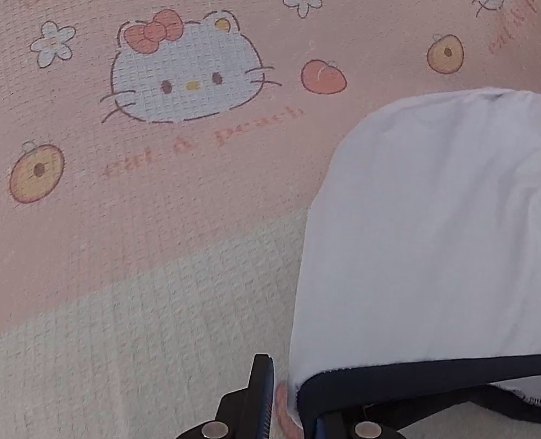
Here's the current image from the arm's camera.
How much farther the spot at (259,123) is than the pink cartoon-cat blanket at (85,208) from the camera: 7.8 centimetres.
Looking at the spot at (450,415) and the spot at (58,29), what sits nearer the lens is the spot at (450,415).
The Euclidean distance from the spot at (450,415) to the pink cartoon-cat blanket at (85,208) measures 32.8 centimetres.
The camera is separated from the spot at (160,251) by 25.0 centimetres.
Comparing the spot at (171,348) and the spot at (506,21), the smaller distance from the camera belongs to the spot at (171,348).
